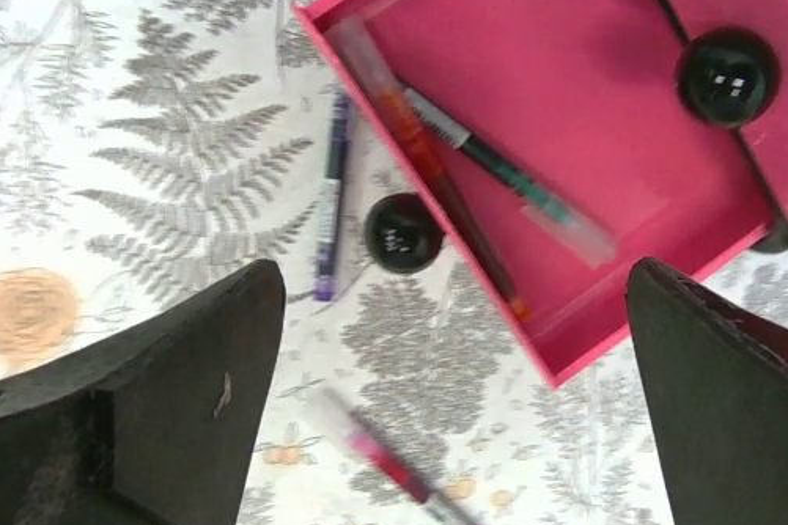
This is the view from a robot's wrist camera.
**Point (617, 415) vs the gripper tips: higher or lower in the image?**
lower

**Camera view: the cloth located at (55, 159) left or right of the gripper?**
left

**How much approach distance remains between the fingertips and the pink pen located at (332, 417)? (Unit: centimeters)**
approx. 4.7 centimetres

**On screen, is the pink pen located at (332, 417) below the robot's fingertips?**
yes

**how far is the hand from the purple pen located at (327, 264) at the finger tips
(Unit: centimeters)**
approx. 18.1 centimetres

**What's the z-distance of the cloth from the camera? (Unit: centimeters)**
approx. 28.3 centimetres

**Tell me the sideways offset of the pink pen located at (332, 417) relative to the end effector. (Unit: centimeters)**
left by 6.1 centimetres

